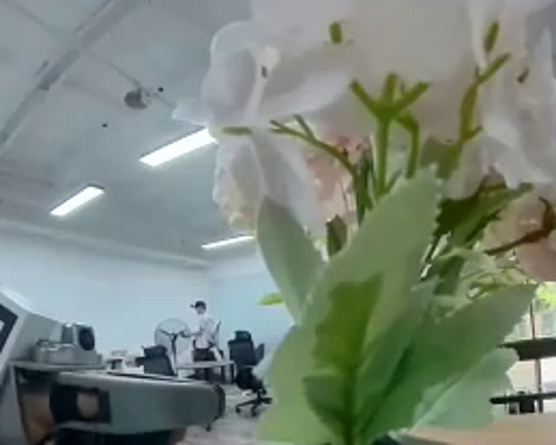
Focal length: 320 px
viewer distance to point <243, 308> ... 21.9 feet.
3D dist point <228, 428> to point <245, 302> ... 11.2 feet.
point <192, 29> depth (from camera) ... 9.1 feet.
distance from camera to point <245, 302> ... 22.0 feet.
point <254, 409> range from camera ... 13.2 feet.
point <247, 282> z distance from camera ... 22.2 feet.
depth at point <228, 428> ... 11.1 feet.
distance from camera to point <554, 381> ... 16.0 feet.
